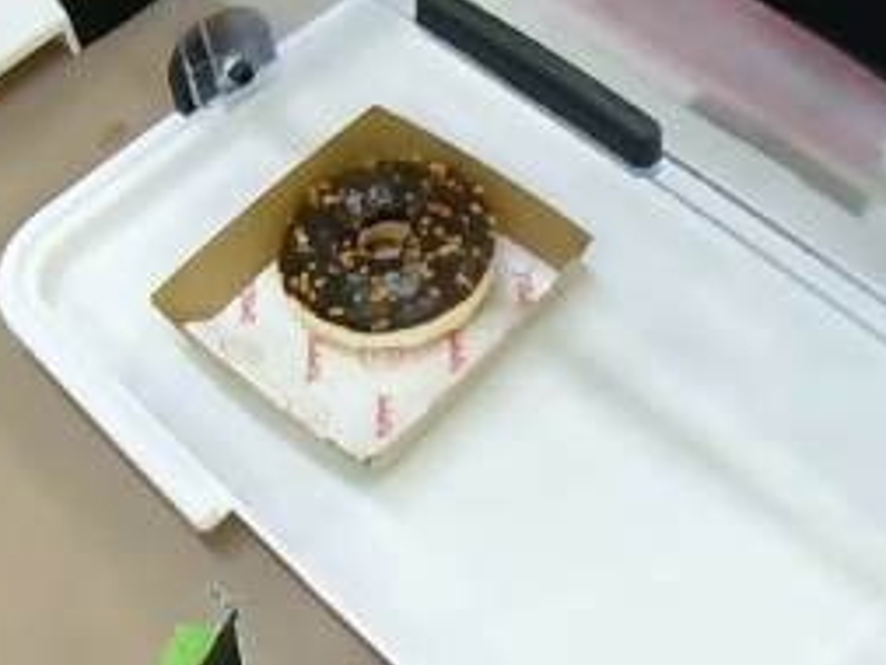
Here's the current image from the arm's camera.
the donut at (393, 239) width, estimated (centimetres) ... 9.2
